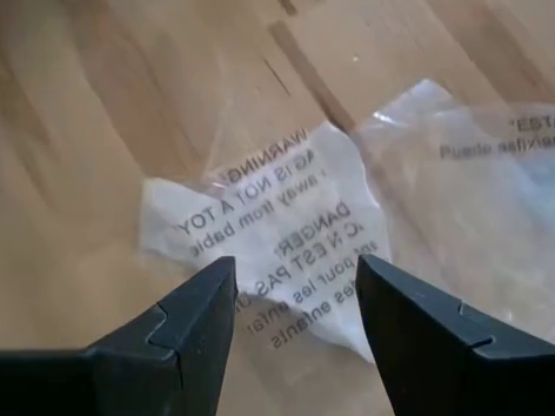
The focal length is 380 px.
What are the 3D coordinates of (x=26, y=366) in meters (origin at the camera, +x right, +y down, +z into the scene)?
(-0.022, 0.014, 0.033)

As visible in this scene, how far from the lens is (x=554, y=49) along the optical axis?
211mm

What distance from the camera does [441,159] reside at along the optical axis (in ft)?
0.62

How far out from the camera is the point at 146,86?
18.1 centimetres

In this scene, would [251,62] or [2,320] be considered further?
[251,62]

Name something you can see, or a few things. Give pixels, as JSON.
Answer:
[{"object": "clear plastic wrapper", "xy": [276, 261]}]

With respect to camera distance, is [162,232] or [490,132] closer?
[162,232]

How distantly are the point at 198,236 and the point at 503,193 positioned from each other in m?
0.15

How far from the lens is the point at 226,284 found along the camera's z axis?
87 millimetres

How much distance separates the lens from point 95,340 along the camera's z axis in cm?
15.3

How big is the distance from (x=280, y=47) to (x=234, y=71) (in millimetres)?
27

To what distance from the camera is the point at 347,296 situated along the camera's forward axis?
0.542 feet

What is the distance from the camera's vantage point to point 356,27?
0.659 feet

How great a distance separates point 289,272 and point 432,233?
0.227 ft

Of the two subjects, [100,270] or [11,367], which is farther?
[100,270]

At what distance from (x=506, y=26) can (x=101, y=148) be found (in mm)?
221

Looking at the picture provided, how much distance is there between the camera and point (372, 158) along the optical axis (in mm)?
184

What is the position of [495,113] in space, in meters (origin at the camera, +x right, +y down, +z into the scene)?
(0.111, -0.048, 0.197)
